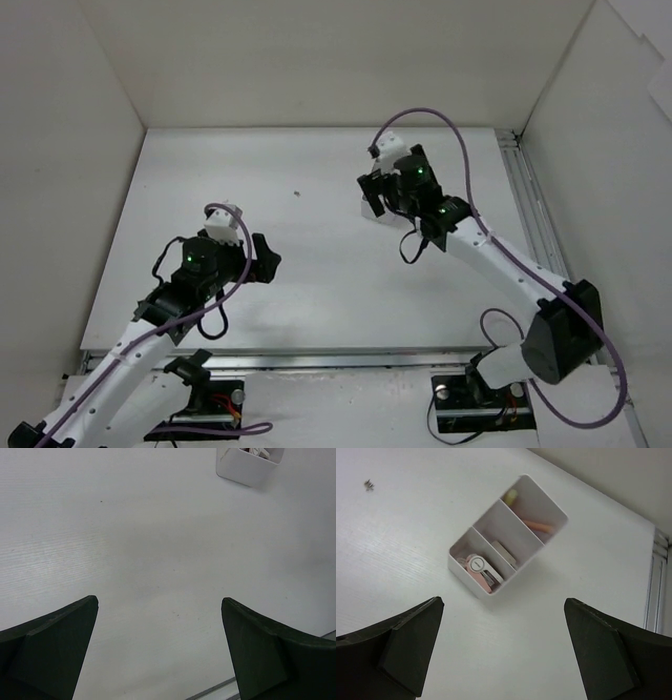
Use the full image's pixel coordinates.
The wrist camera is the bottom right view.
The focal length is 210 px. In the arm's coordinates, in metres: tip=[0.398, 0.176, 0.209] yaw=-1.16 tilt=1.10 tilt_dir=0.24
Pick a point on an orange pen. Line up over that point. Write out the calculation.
Orange pen: at (538, 527)
Going straight down, the gripper lands at: (463, 612)
Gap right in the image ≈ 0.100 m
Gap up in the image ≈ 0.130 m
Image right, in the arm's axes = (cos(yaw), sin(yaw)) = (cos(-1.16), sin(-1.16)) = (0.399, -0.917)
Image up, in the arm's axes = (-sin(yaw), cos(yaw)) = (0.917, 0.399)
Move = gap right × image right + gap up × image up = 0.100 × (0.399, -0.917) + 0.130 × (0.917, 0.399) = (0.159, -0.040) m
New position = tip + move = (0.398, 0.176) + (0.159, -0.040) = (0.557, 0.136) m
Length of the move = √(0.159² + (-0.040)²) = 0.164 m
Lined up before the move (within 0.02 m)? 0.164 ≥ 0.02, so no
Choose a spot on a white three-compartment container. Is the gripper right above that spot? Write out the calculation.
White three-compartment container: at (463, 575)
Going straight down, the gripper lands at: (463, 612)
Gap right in the image ≈ -0.006 m
Gap up in the image ≈ 0.054 m
Image right, in the arm's axes = (cos(yaw), sin(yaw)) = (cos(-1.16), sin(-1.16)) = (0.399, -0.917)
Image up, in the arm's axes = (-sin(yaw), cos(yaw)) = (0.917, 0.399)
Move = gap right × image right + gap up × image up = -0.006 × (0.399, -0.917) + 0.054 × (0.917, 0.399) = (0.047, 0.027) m
New position = tip + move = (0.398, 0.176) + (0.047, 0.027) = (0.445, 0.203) m
Length of the move = √(0.047² + 0.027²) = 0.054 m
Lined up (within 0.02 m)? 0.054 ≥ 0.02, so no
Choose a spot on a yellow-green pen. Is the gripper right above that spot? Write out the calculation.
Yellow-green pen: at (510, 496)
Going straight down, the gripper lands at: (463, 612)
Gap right in the image ≈ 0.047 m
Gap up in the image ≈ 0.157 m
Image right, in the arm's axes = (cos(yaw), sin(yaw)) = (cos(-1.16), sin(-1.16)) = (0.399, -0.917)
Image up, in the arm's axes = (-sin(yaw), cos(yaw)) = (0.917, 0.399)
Move = gap right × image right + gap up × image up = 0.047 × (0.399, -0.917) + 0.157 × (0.917, 0.399) = (0.163, 0.020) m
New position = tip + move = (0.398, 0.176) + (0.163, 0.020) = (0.561, 0.196) m
Length of the move = √(0.163² + 0.020²) = 0.164 m
Lined up (within 0.02 m)? 0.164 ≥ 0.02, so no
